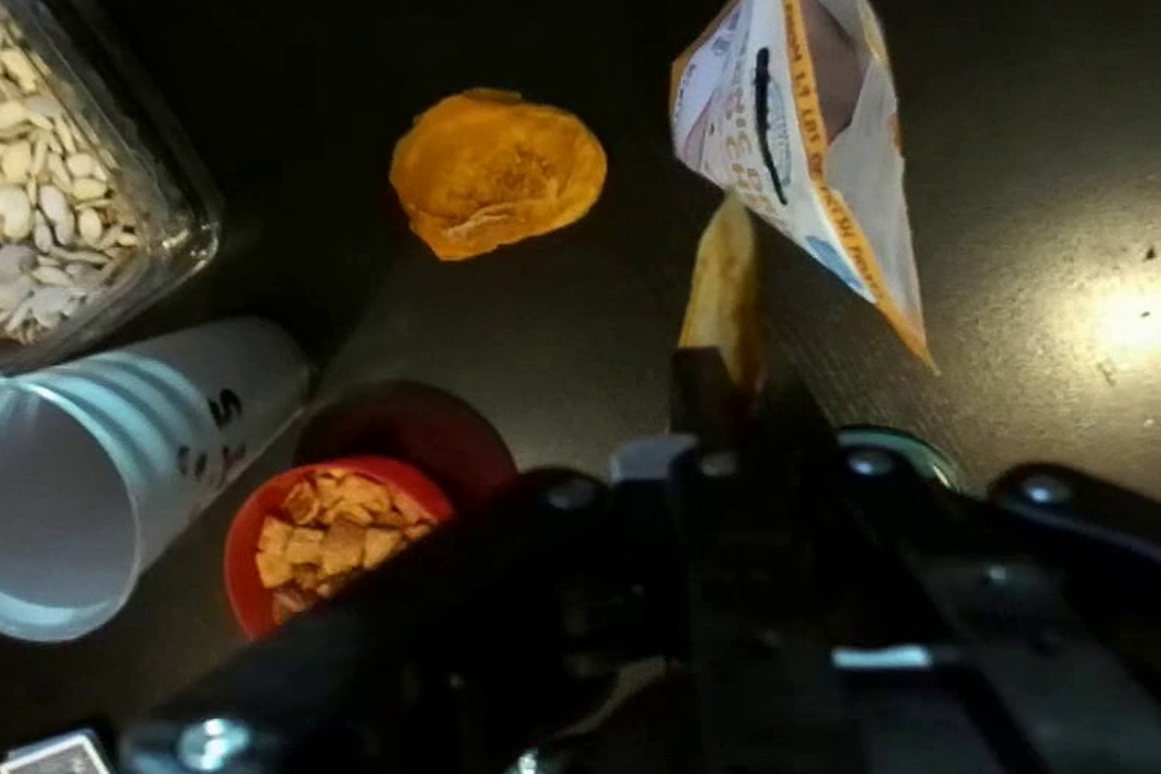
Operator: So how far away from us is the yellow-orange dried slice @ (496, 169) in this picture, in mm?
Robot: Roughly 485 millimeters from the viewpoint.
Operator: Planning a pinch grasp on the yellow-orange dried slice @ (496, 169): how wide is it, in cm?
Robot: It measures about 9.6 centimeters.
